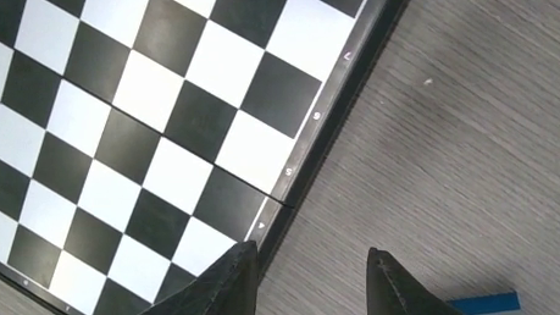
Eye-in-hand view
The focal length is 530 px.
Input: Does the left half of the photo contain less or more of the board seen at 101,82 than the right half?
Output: more
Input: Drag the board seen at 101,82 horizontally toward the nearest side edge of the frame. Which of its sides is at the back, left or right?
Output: right
